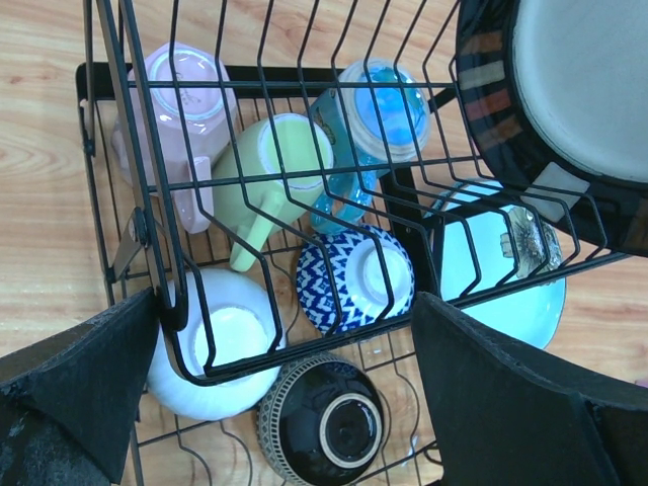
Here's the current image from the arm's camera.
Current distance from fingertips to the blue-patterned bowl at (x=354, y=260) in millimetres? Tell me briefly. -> About 229 millimeters.
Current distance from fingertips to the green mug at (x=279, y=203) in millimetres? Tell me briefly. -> About 155 millimeters.
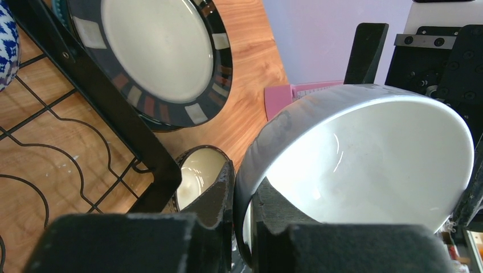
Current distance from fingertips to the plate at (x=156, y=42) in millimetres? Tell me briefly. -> About 224 millimeters.
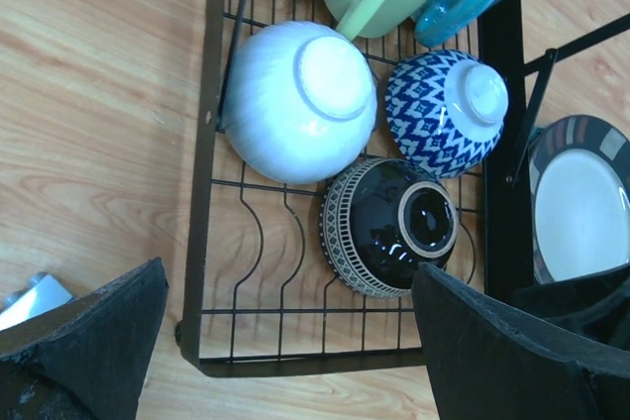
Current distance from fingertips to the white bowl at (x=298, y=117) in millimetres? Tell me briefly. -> About 145 millimeters.
